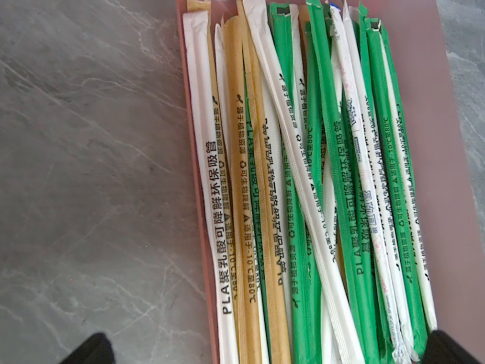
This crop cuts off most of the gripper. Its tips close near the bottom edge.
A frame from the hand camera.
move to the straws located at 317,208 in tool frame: 2.7 cm right; 2.0 cm down; 10.1 cm forward
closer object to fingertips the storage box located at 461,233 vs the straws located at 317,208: straws
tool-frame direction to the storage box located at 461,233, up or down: down
